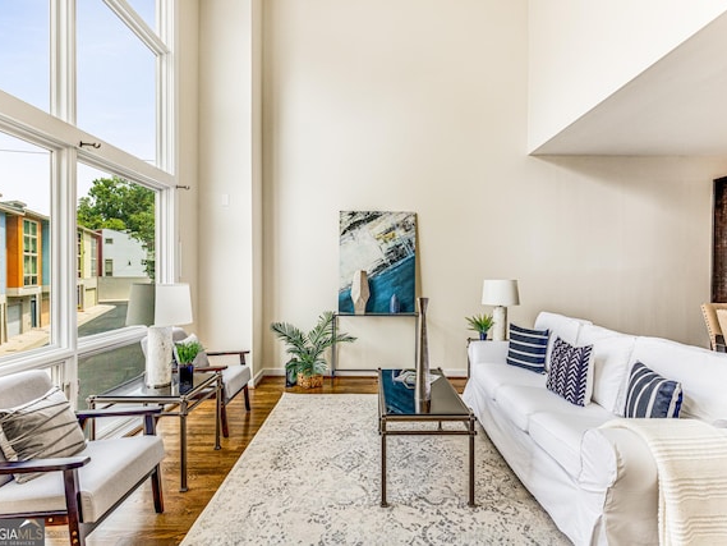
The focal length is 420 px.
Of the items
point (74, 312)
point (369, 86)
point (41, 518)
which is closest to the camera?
point (41, 518)

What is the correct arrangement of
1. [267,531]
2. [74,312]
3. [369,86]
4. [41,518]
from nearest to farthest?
1. [41,518]
2. [267,531]
3. [74,312]
4. [369,86]

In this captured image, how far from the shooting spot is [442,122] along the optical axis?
5009mm

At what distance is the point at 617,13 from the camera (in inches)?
123

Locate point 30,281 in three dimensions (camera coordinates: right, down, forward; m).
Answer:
(-2.01, 0.05, 2.57)

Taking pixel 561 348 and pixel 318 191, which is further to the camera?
pixel 318 191

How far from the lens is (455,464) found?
2738 millimetres

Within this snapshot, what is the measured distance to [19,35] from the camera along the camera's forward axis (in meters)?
2.50

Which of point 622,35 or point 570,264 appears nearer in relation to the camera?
point 622,35

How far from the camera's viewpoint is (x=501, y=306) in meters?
4.21

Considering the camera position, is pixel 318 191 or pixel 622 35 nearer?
pixel 622 35

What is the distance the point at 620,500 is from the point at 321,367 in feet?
11.3

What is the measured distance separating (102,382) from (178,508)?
136 cm

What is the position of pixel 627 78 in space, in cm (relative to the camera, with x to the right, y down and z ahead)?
(193, -142, 302)

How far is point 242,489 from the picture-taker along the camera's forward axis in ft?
8.14

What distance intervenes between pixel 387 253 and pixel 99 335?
297cm

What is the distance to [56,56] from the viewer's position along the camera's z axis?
9.01ft

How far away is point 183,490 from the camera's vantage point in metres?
2.47

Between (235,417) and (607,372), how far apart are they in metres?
2.95

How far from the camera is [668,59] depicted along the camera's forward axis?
8.78 ft

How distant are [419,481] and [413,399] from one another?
48cm

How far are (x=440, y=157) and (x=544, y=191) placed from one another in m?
1.33

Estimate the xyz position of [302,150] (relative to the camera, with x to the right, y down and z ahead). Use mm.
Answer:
(-732, -1467, 5020)
